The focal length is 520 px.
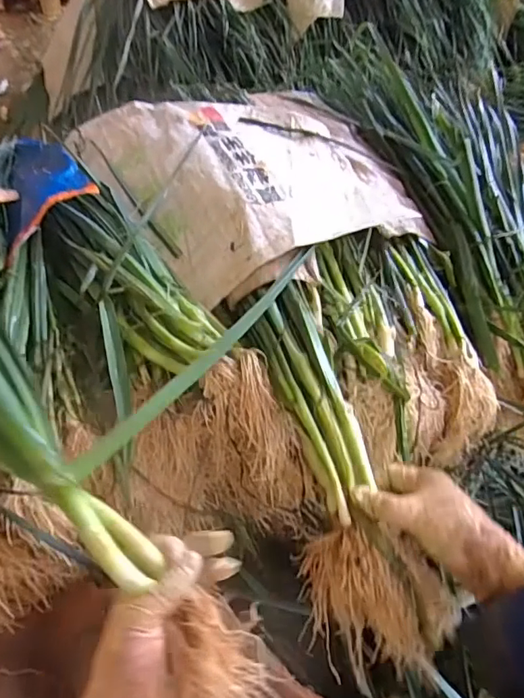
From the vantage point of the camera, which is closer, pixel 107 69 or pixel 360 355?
pixel 360 355

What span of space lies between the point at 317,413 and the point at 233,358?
103 millimetres

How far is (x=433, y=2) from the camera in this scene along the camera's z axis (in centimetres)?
141.7

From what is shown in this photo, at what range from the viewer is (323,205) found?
0.677 m

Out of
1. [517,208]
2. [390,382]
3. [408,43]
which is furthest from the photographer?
[408,43]

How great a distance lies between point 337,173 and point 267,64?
0.824 meters

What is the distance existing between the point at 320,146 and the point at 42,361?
508 millimetres

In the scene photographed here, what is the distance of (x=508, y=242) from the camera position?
29.38 inches

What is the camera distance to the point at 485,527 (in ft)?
1.321

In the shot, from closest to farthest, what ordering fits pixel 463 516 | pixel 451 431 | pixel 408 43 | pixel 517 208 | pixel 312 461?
pixel 463 516
pixel 312 461
pixel 451 431
pixel 517 208
pixel 408 43

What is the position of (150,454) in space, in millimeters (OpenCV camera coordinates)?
(-119, 113, 551)

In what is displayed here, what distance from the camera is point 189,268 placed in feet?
2.139

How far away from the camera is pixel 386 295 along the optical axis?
68.4 centimetres

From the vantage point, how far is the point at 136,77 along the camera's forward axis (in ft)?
4.775

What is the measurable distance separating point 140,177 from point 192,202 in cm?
12.3

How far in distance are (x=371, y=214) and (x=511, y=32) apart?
4.691 ft

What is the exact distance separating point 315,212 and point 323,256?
0.186ft

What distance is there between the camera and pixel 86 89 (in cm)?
157.6

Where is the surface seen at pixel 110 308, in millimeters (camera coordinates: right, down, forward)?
(-173, -47, 590)

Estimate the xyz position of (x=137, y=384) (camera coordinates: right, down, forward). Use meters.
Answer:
(-0.139, 0.040, 0.577)

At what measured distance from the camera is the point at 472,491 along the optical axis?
0.845 metres

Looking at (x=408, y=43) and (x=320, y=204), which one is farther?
(x=408, y=43)

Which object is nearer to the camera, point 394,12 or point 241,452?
point 241,452
